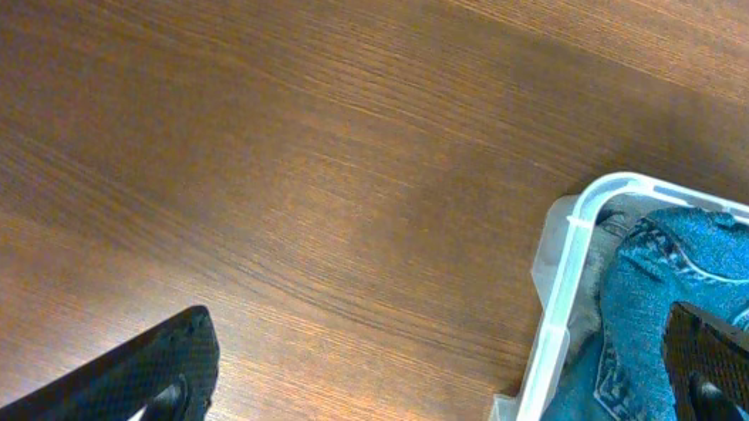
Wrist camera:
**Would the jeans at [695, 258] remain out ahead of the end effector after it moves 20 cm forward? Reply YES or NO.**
NO

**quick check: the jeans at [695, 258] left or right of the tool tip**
right

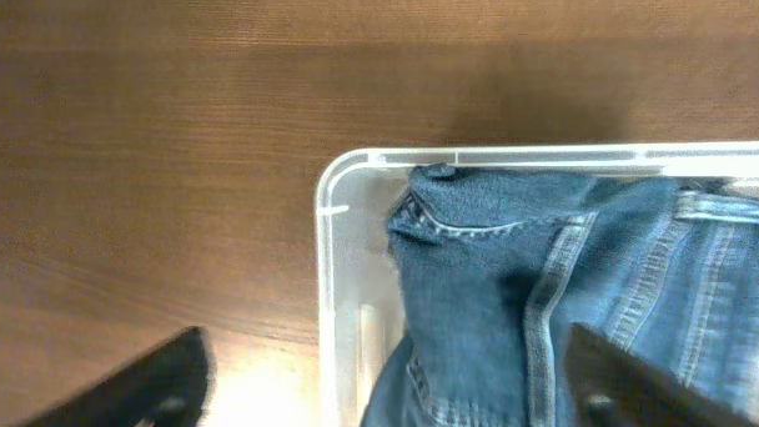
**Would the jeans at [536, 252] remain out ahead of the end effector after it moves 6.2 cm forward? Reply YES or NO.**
YES

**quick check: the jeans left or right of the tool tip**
right

